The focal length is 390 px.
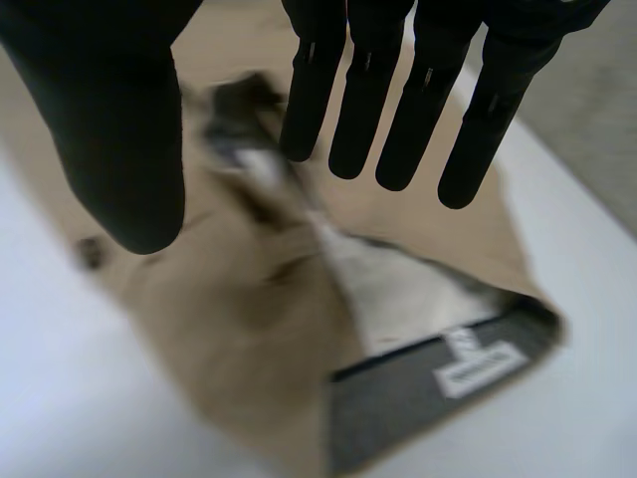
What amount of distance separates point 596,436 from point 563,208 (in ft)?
1.00

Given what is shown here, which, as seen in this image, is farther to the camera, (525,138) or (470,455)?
(525,138)

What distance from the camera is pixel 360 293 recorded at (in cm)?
26.2

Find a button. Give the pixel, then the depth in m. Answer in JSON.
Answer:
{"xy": [91, 251], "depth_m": 0.216}

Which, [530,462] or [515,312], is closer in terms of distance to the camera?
[530,462]

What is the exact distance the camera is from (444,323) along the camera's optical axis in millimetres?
272

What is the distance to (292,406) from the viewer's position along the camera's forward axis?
0.648 ft

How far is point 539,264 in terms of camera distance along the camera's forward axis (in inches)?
15.16

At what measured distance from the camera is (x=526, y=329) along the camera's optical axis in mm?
302

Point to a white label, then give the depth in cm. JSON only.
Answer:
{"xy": [482, 369], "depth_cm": 25.9}

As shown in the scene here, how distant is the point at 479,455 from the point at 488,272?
0.15m

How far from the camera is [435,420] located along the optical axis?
8.76 inches

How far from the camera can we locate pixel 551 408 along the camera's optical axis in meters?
0.27

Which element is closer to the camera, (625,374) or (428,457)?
(428,457)

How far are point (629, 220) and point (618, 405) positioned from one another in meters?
0.34

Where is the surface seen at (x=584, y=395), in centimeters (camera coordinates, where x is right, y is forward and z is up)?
(19.8, 28.6, -11.8)

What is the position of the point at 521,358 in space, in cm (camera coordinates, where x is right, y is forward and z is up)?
(14.8, 28.0, -8.9)

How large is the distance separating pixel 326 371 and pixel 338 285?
6.1cm

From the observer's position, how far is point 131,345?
195mm
